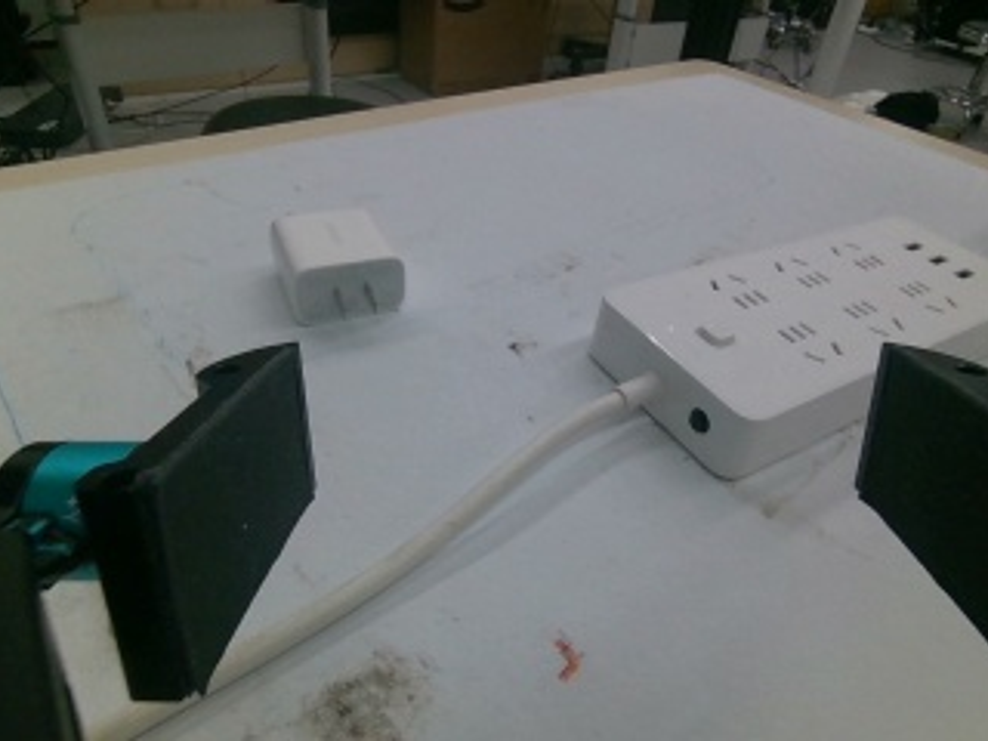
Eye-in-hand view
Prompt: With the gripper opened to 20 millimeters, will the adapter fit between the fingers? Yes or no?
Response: No.

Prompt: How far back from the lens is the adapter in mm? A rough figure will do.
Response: 270 millimeters.

